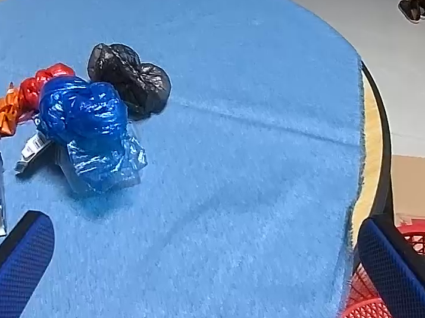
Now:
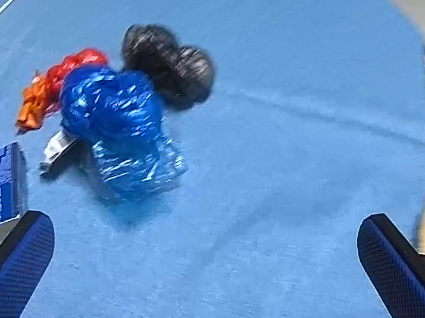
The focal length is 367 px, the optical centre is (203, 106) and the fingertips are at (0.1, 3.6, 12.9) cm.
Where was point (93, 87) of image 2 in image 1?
[69, 94]
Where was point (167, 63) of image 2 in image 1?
[129, 77]
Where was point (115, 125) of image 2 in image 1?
[88, 125]
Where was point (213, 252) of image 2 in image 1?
[170, 236]
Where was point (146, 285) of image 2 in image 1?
[113, 265]
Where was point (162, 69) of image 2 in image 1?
[125, 83]
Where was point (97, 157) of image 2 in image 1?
[71, 153]
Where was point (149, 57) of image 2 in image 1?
[113, 72]
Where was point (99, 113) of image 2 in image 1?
[74, 116]
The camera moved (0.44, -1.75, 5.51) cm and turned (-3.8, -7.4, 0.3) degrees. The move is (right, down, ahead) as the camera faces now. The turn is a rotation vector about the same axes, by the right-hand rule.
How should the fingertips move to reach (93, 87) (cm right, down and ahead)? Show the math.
Match in image 1: (69, 94)
Lens distortion: too large to triangulate
Estimated depth ≈ 27.9 cm
Right of the camera ≈ -8.6 cm
Down from the camera ≈ -1.5 cm
From the fingertips = (right, down, depth) - fingertips = (-8.6, -1.5, 27.9) - (0.1, 3.6, 12.9) = (-8.7, -5.1, 15.0) cm
Between the fingers? no
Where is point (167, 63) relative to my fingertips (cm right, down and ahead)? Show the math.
Match in image 1: (129, 77)
Lens distortion: too large to triangulate
Estimated depth ≈ 35.8 cm
Right of the camera = (x - centre x) * depth / focal length = (167 - 203) * 35.8 / 367 = -3.5 cm
Down from the camera = (y - centre y) * depth / focal length = (63 - 106) * 35.8 / 367 = -4.2 cm
From the fingertips = (right, down, depth) - fingertips = (-3.5, -4.2, 35.8) - (0.1, 3.6, 12.9) = (-3.6, -7.8, 22.9) cm
Between the fingers? no
